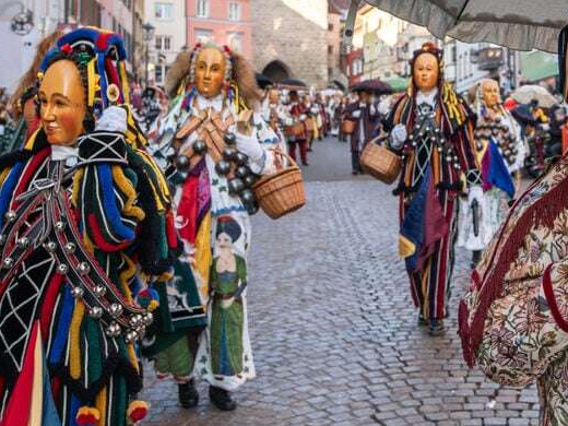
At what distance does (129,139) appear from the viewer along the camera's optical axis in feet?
11.0

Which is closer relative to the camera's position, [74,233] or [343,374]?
[74,233]

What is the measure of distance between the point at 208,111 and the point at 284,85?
26993 mm

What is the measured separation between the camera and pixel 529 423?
5.30 metres

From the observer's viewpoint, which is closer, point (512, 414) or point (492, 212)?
point (512, 414)

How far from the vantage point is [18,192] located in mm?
3330

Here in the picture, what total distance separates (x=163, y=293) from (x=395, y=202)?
46.2 ft

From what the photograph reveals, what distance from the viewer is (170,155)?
574cm

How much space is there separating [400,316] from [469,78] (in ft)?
167

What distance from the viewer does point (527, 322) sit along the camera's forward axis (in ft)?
6.68

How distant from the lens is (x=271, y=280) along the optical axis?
10391 mm

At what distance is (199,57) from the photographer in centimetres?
584

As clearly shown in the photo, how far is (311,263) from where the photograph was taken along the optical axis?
11.4 metres

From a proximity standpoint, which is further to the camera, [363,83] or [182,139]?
[363,83]

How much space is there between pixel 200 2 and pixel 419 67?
7341cm

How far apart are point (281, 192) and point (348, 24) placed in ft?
8.81

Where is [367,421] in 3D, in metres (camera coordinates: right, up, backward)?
(0.46, -1.14, -5.48)

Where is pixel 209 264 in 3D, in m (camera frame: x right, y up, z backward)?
(-0.42, -0.29, -5.70)

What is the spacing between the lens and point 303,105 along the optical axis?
1286 inches

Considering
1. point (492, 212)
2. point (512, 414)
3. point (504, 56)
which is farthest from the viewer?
point (504, 56)

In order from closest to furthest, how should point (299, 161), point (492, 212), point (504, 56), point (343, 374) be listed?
point (343, 374)
point (492, 212)
point (299, 161)
point (504, 56)

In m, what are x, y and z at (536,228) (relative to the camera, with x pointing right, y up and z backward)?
(0.56, -0.03, -2.19)

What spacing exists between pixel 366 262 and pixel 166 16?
227ft
